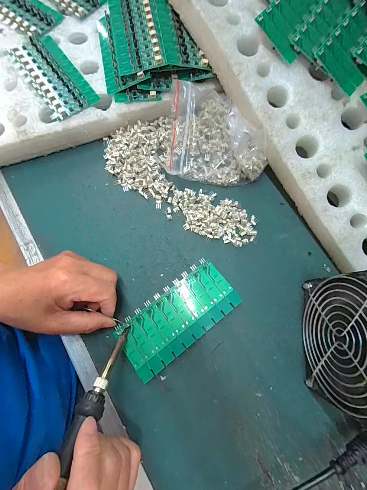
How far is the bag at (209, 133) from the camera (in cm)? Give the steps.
Edge pixels: (212, 87), (212, 184)
Real size: about 13.2 cm
Size in the image = 184 - 87 = 97 px
Focal length: about 220 px
Depth = focal length * real size / size in the image = 220 * 13.2 / 97 = 29.9 cm
